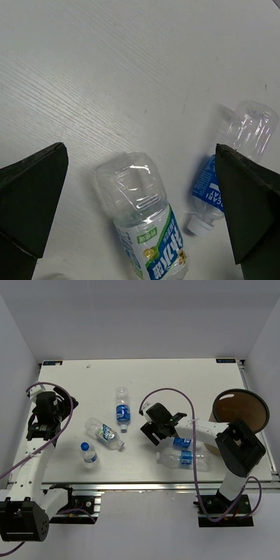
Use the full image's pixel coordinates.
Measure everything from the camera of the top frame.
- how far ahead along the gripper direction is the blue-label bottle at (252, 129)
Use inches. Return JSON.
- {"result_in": 6.1}
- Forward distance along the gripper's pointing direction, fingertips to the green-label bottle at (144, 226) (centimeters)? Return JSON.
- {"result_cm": 1.2}
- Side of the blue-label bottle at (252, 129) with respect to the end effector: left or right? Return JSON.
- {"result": "right"}
